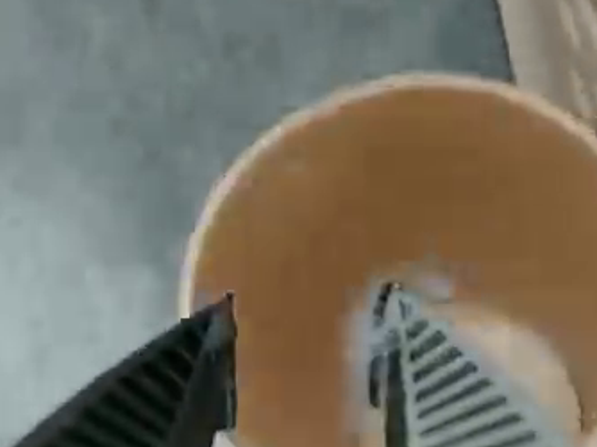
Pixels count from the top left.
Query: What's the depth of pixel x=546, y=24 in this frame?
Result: roughly 6.7 inches
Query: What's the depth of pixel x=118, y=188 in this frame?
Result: roughly 7.9 inches
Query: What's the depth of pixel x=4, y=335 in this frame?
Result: roughly 8.5 inches
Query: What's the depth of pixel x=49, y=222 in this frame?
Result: roughly 8.1 inches
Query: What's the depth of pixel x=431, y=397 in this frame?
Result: roughly 4.2 inches
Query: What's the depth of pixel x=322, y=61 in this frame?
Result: roughly 7.4 inches
